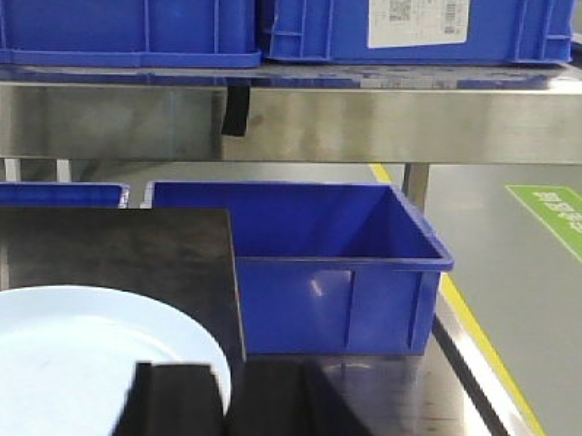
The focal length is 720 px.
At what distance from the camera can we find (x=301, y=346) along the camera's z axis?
1.098 metres

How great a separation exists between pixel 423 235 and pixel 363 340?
182mm

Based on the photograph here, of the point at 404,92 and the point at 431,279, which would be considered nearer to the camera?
the point at 404,92

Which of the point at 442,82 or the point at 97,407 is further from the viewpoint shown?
the point at 442,82

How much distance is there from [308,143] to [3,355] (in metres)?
0.284

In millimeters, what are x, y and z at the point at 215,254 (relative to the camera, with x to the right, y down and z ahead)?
(-55, 26, 517)

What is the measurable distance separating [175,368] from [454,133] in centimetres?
49.2

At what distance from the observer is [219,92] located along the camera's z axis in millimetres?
539

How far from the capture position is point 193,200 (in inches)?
44.72

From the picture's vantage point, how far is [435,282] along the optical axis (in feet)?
3.566

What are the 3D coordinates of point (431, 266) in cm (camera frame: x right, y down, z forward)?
(20.0, 6.9, 106.3)

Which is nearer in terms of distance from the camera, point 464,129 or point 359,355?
point 464,129

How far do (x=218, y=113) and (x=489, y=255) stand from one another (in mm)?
1696

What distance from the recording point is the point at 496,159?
584mm

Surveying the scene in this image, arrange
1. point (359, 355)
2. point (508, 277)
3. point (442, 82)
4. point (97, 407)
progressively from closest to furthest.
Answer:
point (97, 407) < point (442, 82) < point (359, 355) < point (508, 277)

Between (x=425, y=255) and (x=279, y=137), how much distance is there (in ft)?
1.959

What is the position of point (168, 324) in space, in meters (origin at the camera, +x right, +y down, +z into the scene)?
(-0.069, 0.060, 0.401)

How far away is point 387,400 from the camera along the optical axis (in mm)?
1046

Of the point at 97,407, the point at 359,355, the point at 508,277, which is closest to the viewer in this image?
the point at 97,407

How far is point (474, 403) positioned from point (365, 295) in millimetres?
209

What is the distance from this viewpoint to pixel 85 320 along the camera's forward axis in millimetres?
408

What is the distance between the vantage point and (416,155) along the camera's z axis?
0.576m

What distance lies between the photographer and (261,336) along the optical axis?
1086mm
